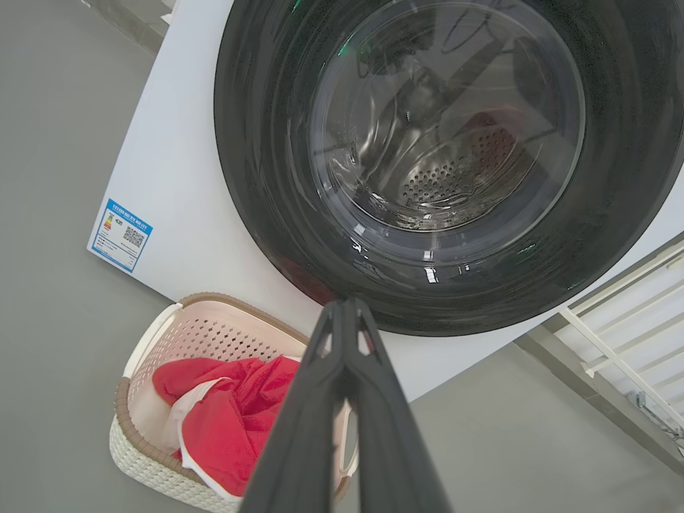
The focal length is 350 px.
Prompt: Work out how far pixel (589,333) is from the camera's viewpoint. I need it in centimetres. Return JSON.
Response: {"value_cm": 122.5}

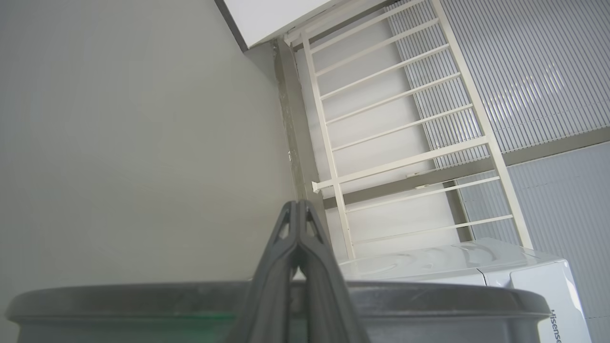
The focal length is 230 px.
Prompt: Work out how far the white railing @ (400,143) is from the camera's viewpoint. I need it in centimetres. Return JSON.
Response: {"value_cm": 117.4}

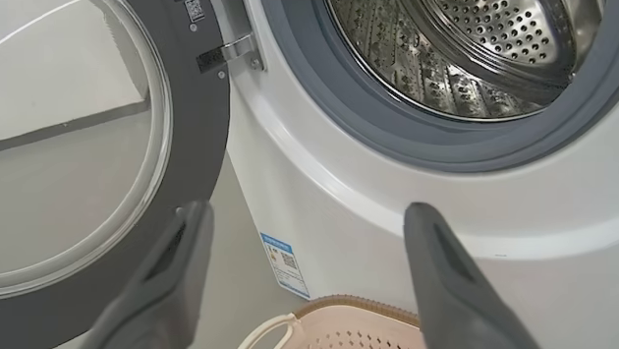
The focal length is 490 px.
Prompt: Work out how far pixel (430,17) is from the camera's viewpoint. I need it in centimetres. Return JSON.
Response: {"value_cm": 67.5}

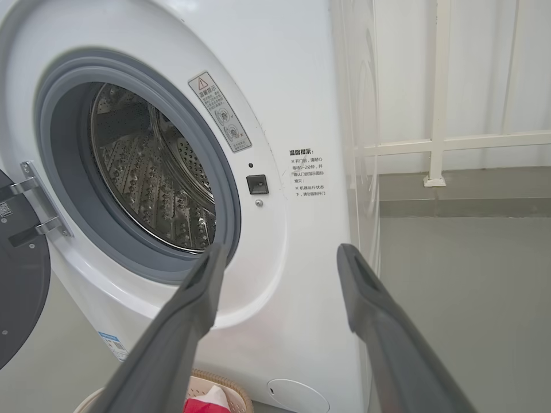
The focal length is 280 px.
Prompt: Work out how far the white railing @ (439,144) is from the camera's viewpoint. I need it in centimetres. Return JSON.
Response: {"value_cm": 88.2}

